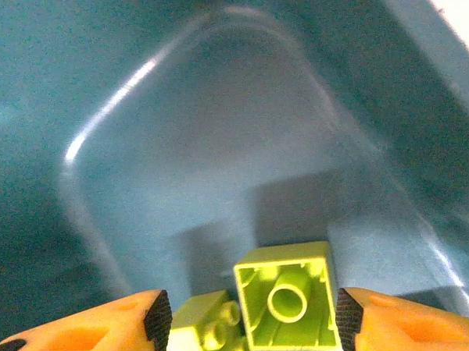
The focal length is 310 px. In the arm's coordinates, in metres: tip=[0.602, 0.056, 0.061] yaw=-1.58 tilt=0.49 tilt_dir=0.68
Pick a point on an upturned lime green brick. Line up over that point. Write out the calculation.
Upturned lime green brick: pixel (287, 303)
Going straight down, the gripper lands at: (271, 279)
Gap right in the image ≈ 0.006 m
Gap up in the image ≈ -0.010 m
Image right, in the arm's axes = (cos(yaw), sin(yaw)) = (cos(-1.58), sin(-1.58)) = (-0.009, -1.000)
Image up, in the arm's axes = (-sin(yaw), cos(yaw)) = (1.000, -0.009)
Move = gap right × image right + gap up × image up = 0.006 × (-0.009, -1.000) + (-0.010) × (1.000, -0.009) = (-0.010, -0.006) m
Target = tip + move = (0.602, 0.056) + (-0.010, -0.006) = (0.592, 0.050) m
Distance to move = √((-0.010)² + (-0.006)²) = 0.012 m
Lined up already (within 0.02 m)? 0.012 < 0.02, so yes
